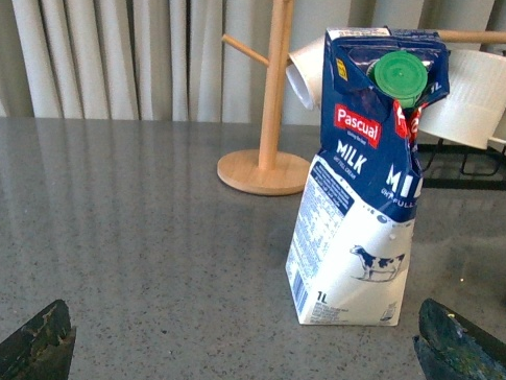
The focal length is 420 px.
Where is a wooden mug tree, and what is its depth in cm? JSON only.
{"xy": [264, 170], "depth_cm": 52.7}
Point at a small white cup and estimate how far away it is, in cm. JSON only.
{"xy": [465, 118], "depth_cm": 46.2}
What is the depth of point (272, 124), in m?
0.50
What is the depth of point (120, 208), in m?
0.46
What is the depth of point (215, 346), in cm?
28.6
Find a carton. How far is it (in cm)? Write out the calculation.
Position in the image: (347, 263)
Endpoints: (341, 324), (392, 31)
Apparent span = √((392 - 341)² + (324 - 31)²) = 297 px
Physical span ≈ 19.7 cm
Distance = focal length · physical span / apparent span = 420 · 19.7 / 297 = 27.9 cm
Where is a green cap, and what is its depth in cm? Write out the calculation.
Position in the image: (399, 73)
Endpoints: (380, 59), (422, 92)
Apparent span = √((422 - 380)² + (92 - 59)²) = 53 px
Physical span ≈ 3.0 cm
Distance = focal length · physical span / apparent span = 420 · 3.0 / 53 = 23.8 cm
